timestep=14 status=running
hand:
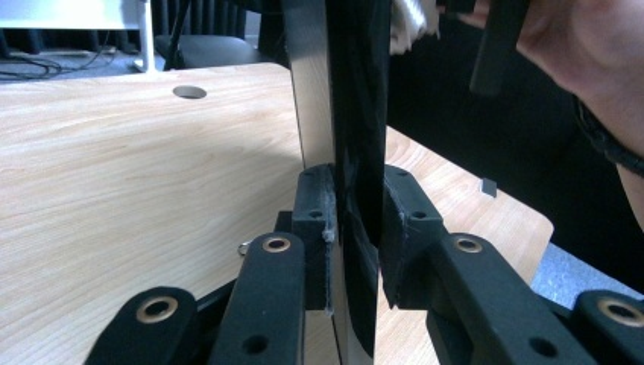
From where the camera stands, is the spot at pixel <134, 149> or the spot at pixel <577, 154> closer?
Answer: spot at pixel <134, 149>
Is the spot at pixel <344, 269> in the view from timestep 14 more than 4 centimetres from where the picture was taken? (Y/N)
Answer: Y
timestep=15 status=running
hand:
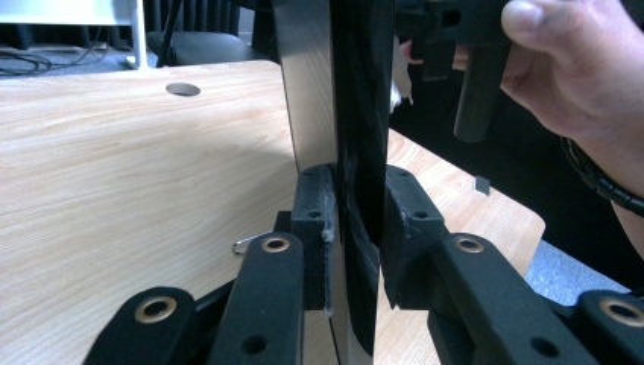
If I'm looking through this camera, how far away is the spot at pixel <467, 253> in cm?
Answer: 7.0
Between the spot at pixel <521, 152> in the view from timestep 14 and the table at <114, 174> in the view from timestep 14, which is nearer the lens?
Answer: table at <114, 174> in the view from timestep 14
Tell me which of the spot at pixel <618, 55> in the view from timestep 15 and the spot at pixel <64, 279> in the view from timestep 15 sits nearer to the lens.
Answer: spot at pixel <618, 55> in the view from timestep 15
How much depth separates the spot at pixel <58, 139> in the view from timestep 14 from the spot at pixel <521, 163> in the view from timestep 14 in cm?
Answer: 77.4
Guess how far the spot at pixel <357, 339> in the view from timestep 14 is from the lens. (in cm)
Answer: 9.7
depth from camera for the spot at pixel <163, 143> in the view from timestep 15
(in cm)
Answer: 38.6
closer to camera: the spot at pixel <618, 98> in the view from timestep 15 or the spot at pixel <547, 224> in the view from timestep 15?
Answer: spot at pixel <618, 98> in the view from timestep 15
